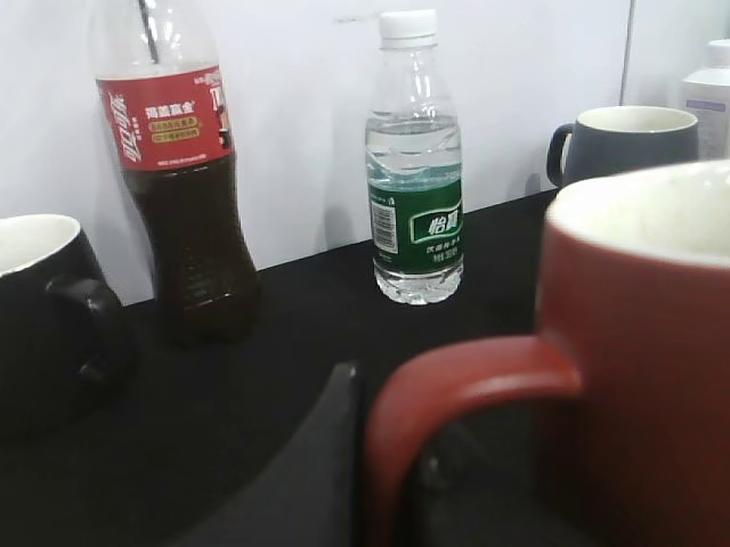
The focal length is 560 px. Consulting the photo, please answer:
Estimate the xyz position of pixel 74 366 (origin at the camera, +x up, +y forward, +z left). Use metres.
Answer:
(-0.054, 0.272, 0.139)

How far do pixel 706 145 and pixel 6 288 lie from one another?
502 millimetres

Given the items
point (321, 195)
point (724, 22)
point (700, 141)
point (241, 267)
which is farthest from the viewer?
point (724, 22)

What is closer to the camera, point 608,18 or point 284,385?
point 284,385

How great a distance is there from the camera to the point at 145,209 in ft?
0.972

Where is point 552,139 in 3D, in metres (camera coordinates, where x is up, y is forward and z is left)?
(0.096, 0.474, -0.157)

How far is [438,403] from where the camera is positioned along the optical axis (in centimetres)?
7.7

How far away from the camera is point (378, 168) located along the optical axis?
12.89 inches

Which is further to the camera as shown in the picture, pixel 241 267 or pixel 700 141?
pixel 700 141

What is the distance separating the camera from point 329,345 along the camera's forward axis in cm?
32.0

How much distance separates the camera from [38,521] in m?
0.227

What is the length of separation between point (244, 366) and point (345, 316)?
70 mm

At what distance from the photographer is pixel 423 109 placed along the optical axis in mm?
316

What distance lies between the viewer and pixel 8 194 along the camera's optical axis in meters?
0.335

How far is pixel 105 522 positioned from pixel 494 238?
31.2 cm

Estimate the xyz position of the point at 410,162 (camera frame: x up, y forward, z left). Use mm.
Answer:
(52, 319, -25)

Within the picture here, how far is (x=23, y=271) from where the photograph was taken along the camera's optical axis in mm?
253

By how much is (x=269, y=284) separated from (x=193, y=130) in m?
0.141

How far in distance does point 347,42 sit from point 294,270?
165 millimetres

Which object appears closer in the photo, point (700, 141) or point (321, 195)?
point (321, 195)

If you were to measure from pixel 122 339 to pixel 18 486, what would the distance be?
74mm

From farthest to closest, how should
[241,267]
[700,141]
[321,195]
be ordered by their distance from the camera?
[700,141], [321,195], [241,267]

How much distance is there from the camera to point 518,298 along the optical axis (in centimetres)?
35.0
